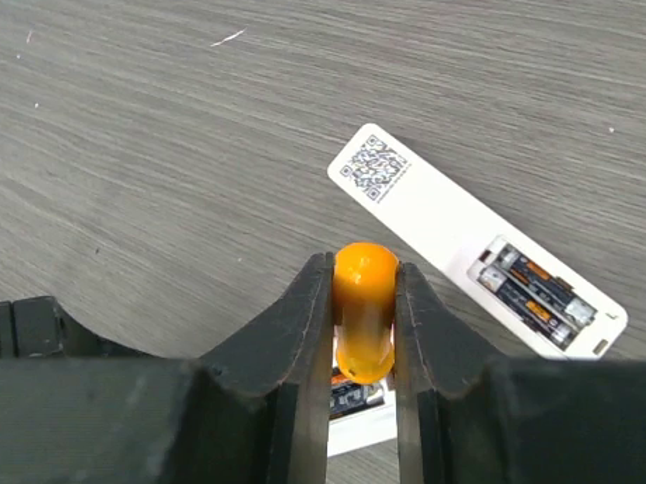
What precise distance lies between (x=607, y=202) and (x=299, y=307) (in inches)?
7.30

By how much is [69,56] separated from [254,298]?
245 mm

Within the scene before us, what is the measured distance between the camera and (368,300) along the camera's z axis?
0.128 meters

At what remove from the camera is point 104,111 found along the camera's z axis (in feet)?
1.233

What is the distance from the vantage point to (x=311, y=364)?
0.082 m

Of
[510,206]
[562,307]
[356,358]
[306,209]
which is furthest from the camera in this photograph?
[306,209]

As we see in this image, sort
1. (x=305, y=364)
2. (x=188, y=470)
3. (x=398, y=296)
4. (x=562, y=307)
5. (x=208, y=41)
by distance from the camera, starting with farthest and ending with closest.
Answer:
(x=208, y=41)
(x=562, y=307)
(x=398, y=296)
(x=305, y=364)
(x=188, y=470)

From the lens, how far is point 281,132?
31.3cm

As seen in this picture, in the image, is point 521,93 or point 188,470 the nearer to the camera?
point 188,470

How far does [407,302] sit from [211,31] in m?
0.302

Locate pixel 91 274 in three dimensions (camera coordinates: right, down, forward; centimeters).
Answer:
(-13.8, 1.9, 34.6)

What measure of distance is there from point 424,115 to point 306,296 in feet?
0.631

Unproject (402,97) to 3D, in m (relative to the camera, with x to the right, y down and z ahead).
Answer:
(0.042, -0.077, 0.287)

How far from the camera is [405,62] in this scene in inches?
11.49

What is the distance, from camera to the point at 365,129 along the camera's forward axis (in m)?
0.268

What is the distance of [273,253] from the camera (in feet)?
0.977

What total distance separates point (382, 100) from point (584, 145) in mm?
107

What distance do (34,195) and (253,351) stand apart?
352 mm

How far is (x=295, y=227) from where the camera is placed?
0.296 m

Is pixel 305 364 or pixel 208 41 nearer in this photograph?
pixel 305 364

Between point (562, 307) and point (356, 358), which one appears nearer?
point (356, 358)

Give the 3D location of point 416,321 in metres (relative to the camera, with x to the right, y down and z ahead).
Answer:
(0.016, 0.014, 0.096)

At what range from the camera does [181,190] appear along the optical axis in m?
0.333
